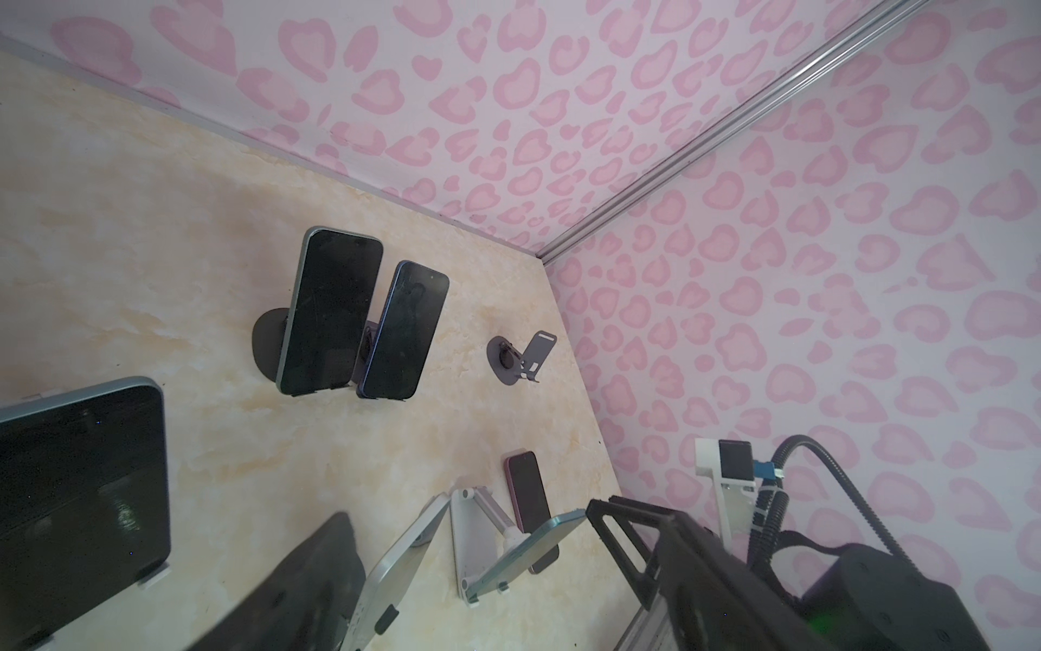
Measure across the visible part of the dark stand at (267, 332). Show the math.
Actual span ≈ 6.3 cm
Edges: (261, 372), (272, 309)
Apparent span = √((272 − 261)² + (372 − 309)²) = 64 px
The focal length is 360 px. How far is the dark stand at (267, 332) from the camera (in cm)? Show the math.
Depth = focal length × actual span / apparent span = 360 × 6.3 / 64 = 35.4 cm
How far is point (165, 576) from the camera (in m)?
0.253
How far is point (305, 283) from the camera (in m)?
0.299
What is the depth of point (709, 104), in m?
0.675
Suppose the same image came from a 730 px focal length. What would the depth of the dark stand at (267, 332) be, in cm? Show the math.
Depth = focal length × actual span / apparent span = 730 × 6.3 / 64 = 71.9 cm
